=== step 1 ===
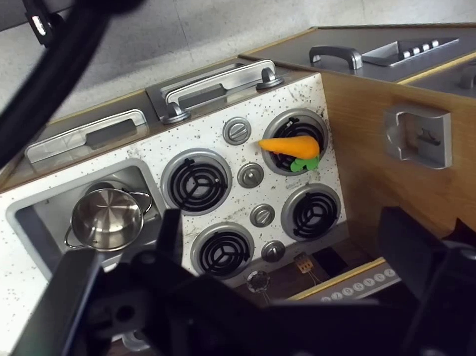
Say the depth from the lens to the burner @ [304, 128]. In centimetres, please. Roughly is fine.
68
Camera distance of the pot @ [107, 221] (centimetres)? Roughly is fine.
67
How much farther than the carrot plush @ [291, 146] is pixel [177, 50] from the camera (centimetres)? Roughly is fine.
46
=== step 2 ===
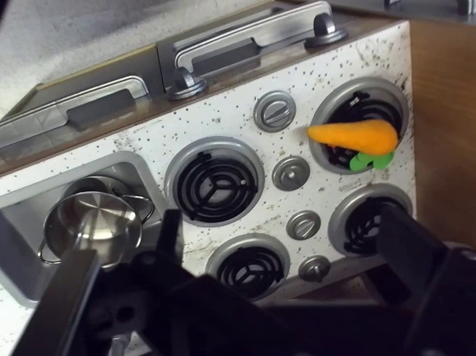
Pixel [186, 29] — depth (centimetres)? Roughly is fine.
91
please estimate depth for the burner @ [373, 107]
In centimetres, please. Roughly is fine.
46
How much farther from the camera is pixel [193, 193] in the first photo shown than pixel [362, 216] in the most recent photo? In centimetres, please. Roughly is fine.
12
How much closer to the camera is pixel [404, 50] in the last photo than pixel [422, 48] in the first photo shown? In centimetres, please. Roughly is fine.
15
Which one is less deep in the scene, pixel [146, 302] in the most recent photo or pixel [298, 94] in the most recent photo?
pixel [146, 302] in the most recent photo
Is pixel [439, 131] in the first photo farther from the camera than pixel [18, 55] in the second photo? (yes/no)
No
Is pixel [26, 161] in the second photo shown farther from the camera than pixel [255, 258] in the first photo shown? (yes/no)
No
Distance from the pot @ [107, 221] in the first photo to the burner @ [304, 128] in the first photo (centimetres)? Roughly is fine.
41
